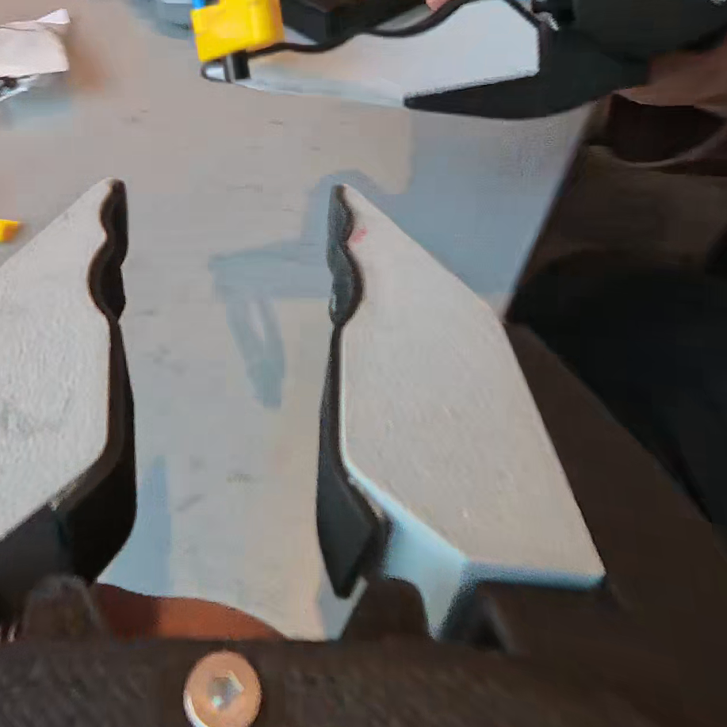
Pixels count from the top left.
Operator: What is the true 3D distance from the grey worktop at <210, 147> to pixel <411, 575>? Reply in plain English.
Robot: As the crow flies, the grey worktop at <210, 147> to pixel <411, 575> is 274 millimeters.
Operator: What is the true 3D distance from pixel <242, 484> to pixel <342, 224>? Reply in plain English.
Robot: As the crow flies, pixel <242, 484> to pixel <342, 224> is 116 millimeters.
Operator: What is the true 3D distance from pixel <94, 291> to pixel <359, 35>? Reply in plain English.
Robot: As the crow flies, pixel <94, 291> to pixel <359, 35> is 133 millimeters.
Operator: What is the true 3D distance from pixel <259, 448> to pixel <367, 435>? Reply in plain English.
Robot: As the crow flies, pixel <259, 448> to pixel <367, 435> is 140 millimeters.
Operator: Need depth of pixel <94, 291> from the camera. Reply in plain English.
Robot: The camera is separated from pixel <94, 291> by 92 millimeters.
